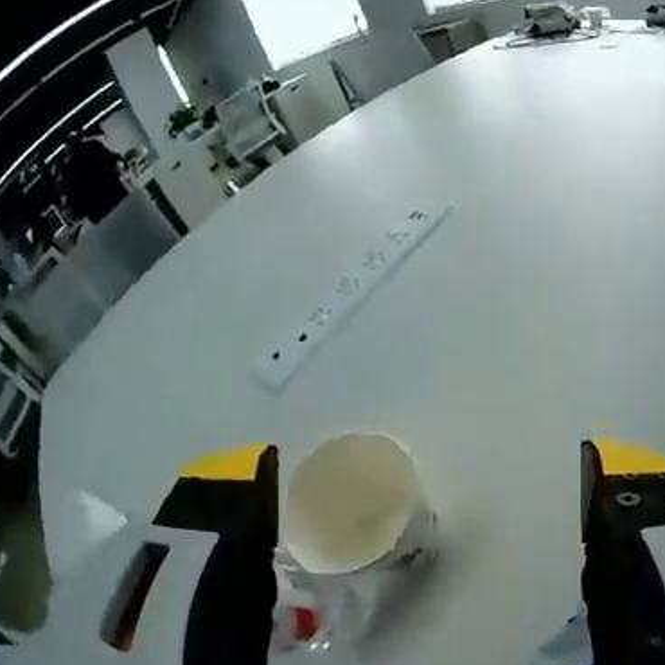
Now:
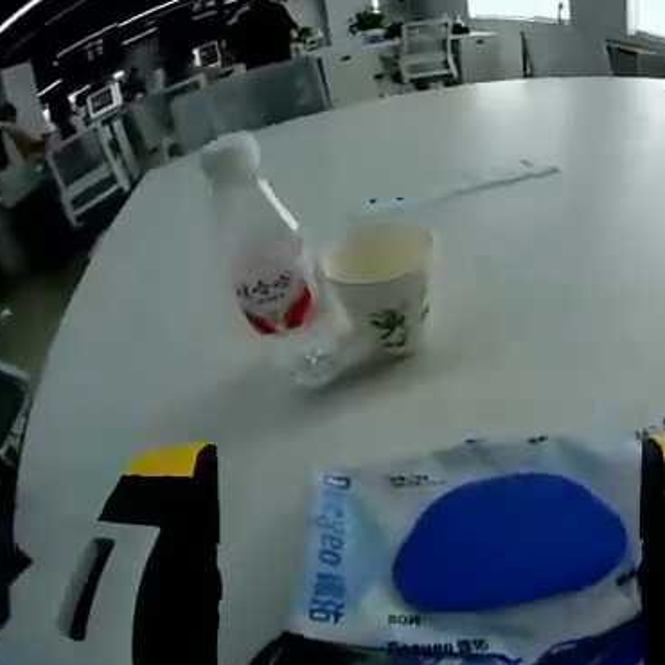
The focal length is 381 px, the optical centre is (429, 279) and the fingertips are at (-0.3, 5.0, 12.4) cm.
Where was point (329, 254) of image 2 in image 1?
[296, 536]
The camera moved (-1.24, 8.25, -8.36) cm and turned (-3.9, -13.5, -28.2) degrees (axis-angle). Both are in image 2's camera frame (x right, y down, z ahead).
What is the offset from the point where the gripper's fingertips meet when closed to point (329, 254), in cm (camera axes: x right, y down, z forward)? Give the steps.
In image 1: (296, 536)
Lens distortion: too large to triangulate
Estimated depth ≈ 24.4 cm
Right of the camera ≈ -6.6 cm
Down from the camera ≈ -1.7 cm
From the fingertips = (right, down, depth) - fingertips = (-6.6, -1.7, 24.4) - (-0.3, 5.0, 12.4) = (-6.3, -6.7, 12.0) cm
Between the fingers? no
